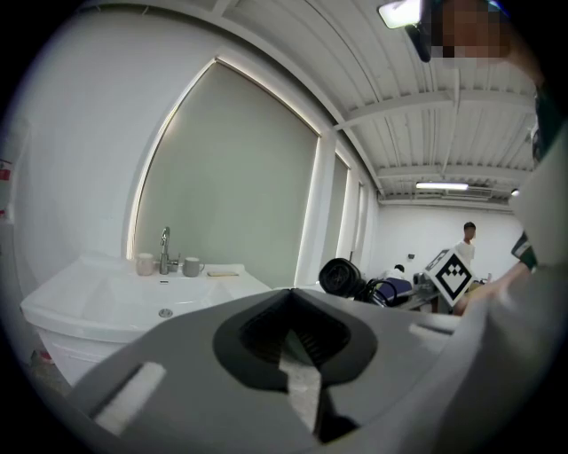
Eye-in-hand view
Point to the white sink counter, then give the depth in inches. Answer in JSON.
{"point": [223, 282], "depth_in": 26.6}
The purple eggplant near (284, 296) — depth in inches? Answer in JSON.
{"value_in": null}
